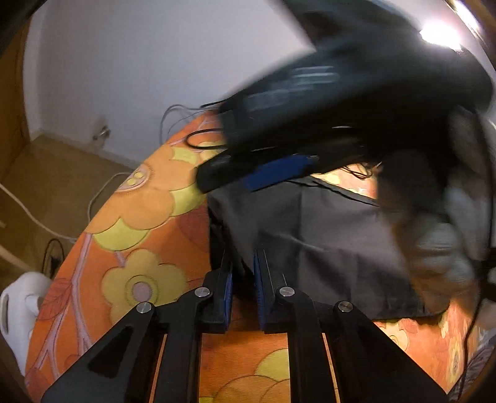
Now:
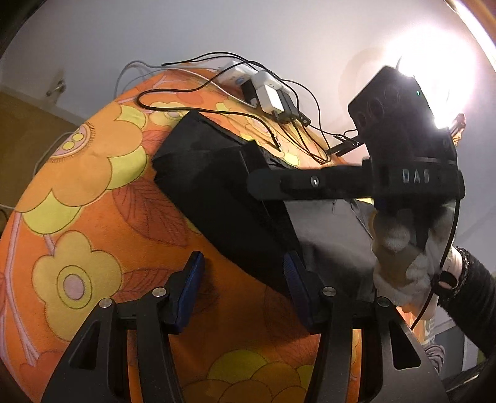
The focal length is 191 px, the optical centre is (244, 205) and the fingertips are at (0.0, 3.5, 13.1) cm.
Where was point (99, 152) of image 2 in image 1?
[160, 186]
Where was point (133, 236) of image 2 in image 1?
[197, 252]
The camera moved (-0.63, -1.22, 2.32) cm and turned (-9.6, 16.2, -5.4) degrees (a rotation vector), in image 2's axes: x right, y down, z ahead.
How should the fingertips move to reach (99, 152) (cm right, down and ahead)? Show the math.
Same point in image 1: (160, 186)
Lens distortion: too large to triangulate
Depth ≈ 12.5 cm
Right of the camera ≈ -12.5 cm
Down from the camera ≈ -4.6 cm
Offset = (right, down, depth) - fingertips = (-12.5, -4.6, 12.5) - (0.0, 3.5, 13.1) = (-12.5, -8.1, -0.6) cm
Between the fingers? no
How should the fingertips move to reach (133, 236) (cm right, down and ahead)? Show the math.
Same point in image 1: (197, 252)
Lens distortion: too large to triangulate
Depth ≈ 11.1 cm
Right of the camera ≈ -7.4 cm
Down from the camera ≈ 2.1 cm
Offset = (right, down, depth) - fingertips = (-7.4, 2.1, 11.1) - (0.0, 3.5, 13.1) = (-7.4, -1.4, -2.0) cm
Between the fingers? no
